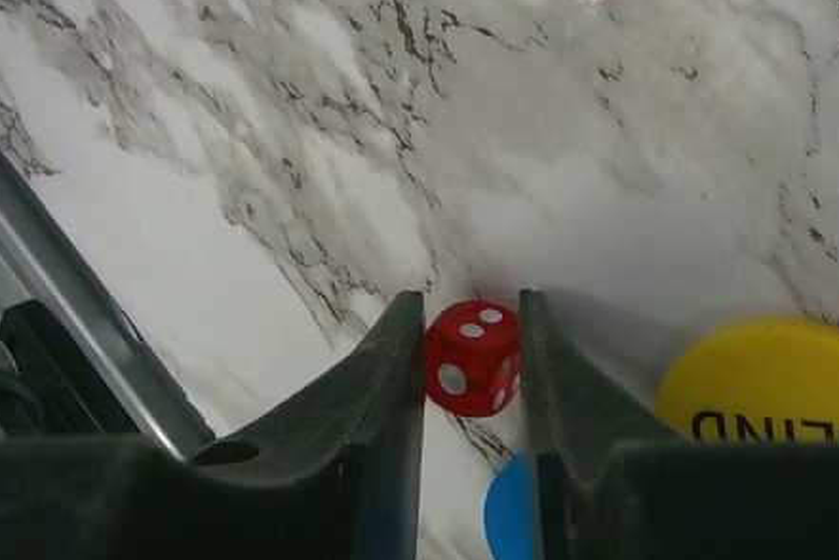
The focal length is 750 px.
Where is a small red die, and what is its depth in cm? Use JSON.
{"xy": [474, 336], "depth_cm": 14.5}
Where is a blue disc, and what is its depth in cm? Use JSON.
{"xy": [508, 500], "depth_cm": 16.4}
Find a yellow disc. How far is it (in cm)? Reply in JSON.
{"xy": [782, 380], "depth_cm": 12.5}
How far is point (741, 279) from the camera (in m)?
0.129
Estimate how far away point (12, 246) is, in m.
0.276
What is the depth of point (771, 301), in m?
0.128
